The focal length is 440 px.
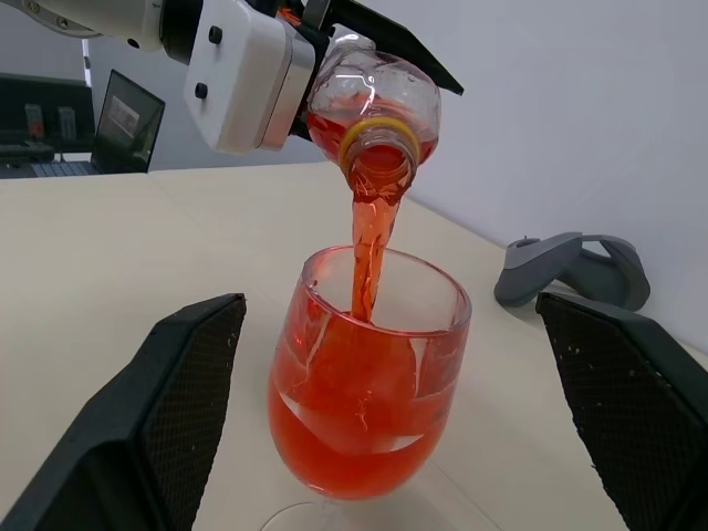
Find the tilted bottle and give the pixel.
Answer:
[370, 111]

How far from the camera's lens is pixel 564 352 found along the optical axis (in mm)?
90

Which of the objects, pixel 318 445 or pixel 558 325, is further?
pixel 318 445

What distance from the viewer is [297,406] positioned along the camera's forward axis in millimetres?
157

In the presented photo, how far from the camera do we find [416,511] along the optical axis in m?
0.258

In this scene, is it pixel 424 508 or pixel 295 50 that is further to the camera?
pixel 424 508

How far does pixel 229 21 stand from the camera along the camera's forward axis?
0.467 feet

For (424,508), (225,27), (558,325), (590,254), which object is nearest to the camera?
(558,325)

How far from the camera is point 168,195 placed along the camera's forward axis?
24.38 inches

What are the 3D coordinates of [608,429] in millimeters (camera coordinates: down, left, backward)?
(28, -45, -75)

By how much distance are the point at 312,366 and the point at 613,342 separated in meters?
0.099

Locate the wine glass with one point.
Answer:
(365,386)

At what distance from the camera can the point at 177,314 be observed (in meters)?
0.080

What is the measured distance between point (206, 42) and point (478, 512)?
0.288m

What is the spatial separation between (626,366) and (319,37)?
0.154 meters

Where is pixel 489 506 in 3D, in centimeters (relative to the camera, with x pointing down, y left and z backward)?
(15.0, -8.7, -27.0)

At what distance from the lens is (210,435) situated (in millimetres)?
80

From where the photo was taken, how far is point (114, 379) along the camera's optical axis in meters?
0.064

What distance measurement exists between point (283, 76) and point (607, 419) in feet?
0.451
